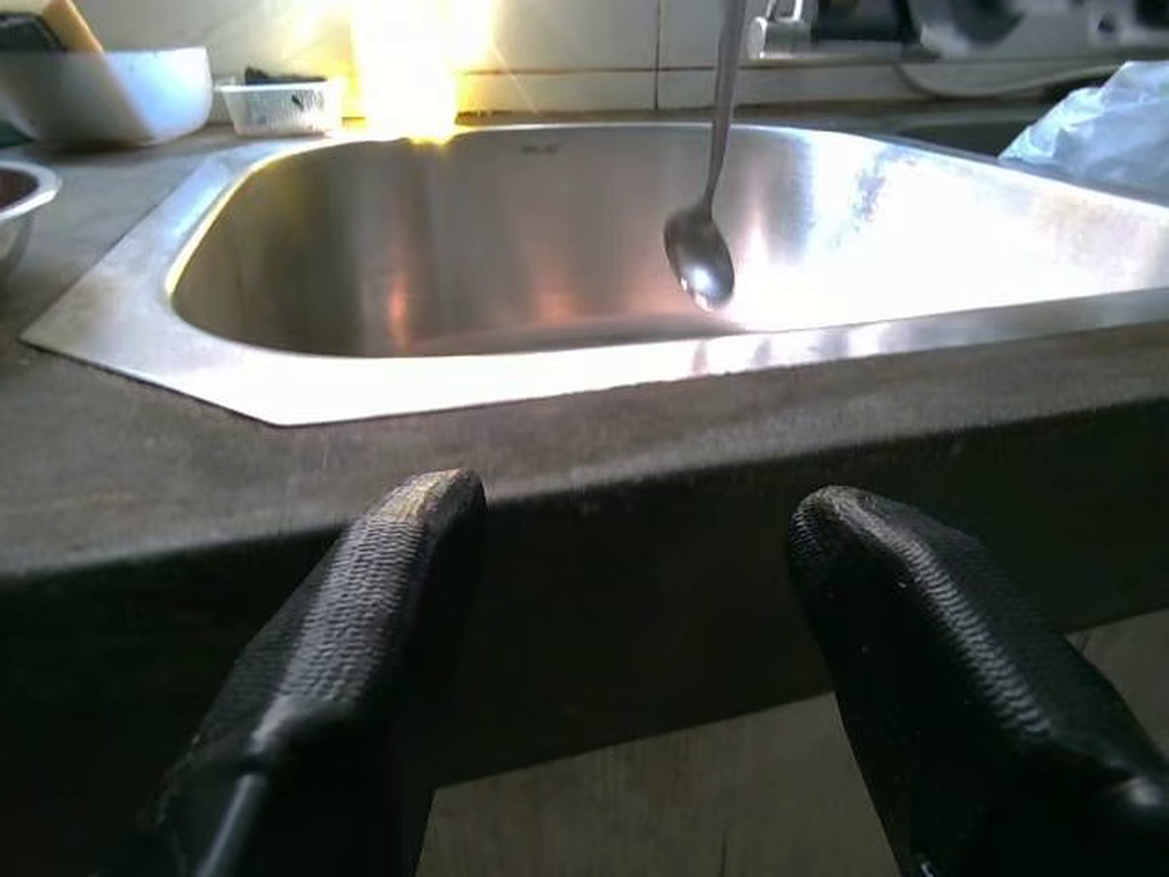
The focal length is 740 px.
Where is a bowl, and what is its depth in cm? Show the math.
Position in the image: (66, 99)
Edge pixels: (104, 54), (107, 145)
Span in the image = sqrt((107 - 104)^2 + (145 - 54)^2) = 91 px
Actual span: about 5.2 cm
Depth = focal length * actual span / span in the image = 740 * 5.2 / 91 = 42.3 cm
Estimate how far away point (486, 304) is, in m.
0.604
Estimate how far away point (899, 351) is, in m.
0.182
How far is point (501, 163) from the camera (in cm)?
56.8
